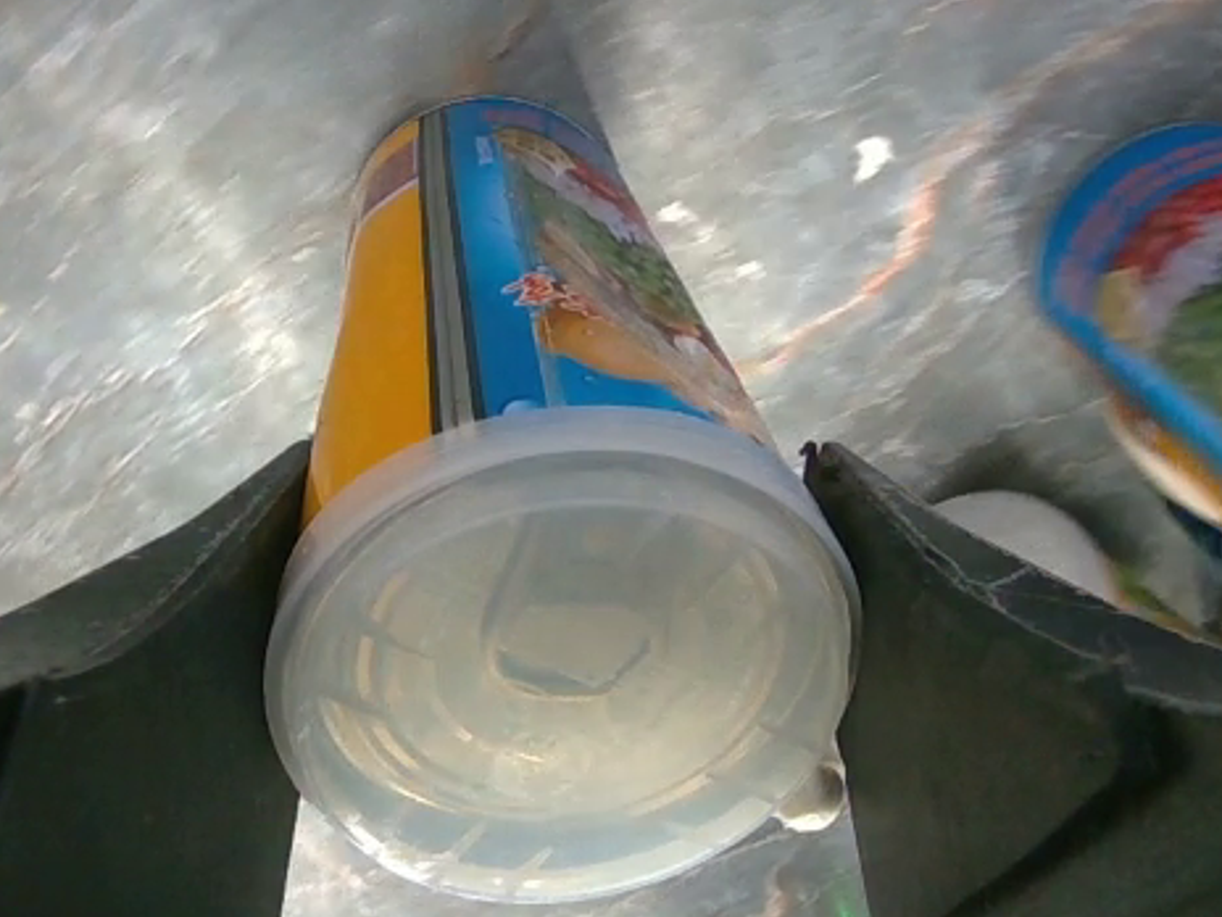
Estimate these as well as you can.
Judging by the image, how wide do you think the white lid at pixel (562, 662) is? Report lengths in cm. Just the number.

6.2

